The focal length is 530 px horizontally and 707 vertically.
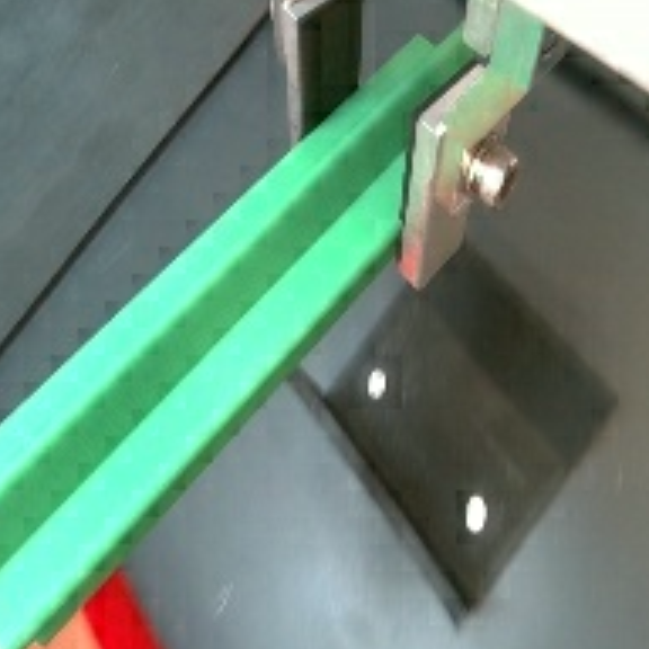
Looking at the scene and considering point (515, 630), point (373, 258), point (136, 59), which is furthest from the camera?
point (136, 59)

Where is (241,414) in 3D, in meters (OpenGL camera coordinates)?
(-0.020, -0.017, -0.132)

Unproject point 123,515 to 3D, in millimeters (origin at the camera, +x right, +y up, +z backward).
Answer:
(-45, -32, -120)

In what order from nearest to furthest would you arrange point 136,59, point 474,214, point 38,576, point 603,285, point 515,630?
1. point 38,576
2. point 515,630
3. point 603,285
4. point 474,214
5. point 136,59

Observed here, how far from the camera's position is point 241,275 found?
0.134 m

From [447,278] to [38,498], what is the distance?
231mm

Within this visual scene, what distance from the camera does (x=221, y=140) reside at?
0.401m

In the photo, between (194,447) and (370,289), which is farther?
(370,289)

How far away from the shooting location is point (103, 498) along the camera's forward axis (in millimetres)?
123

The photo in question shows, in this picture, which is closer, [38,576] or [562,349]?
[38,576]

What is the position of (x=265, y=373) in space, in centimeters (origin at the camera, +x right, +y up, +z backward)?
(-1.5, -0.9, -13.3)

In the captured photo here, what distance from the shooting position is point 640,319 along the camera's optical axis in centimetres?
28.2

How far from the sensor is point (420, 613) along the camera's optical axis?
0.923ft

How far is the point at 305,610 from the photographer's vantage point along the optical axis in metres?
0.300

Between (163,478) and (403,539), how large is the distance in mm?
141

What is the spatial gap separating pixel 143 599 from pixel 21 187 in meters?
0.238

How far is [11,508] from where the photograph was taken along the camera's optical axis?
116 mm

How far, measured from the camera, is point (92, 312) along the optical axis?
0.399 metres

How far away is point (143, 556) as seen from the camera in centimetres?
33.8

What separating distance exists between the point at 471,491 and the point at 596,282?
11.4 centimetres

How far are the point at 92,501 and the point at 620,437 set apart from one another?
10.06 inches

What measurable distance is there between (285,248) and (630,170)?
0.255 metres

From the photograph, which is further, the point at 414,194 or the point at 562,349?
the point at 562,349
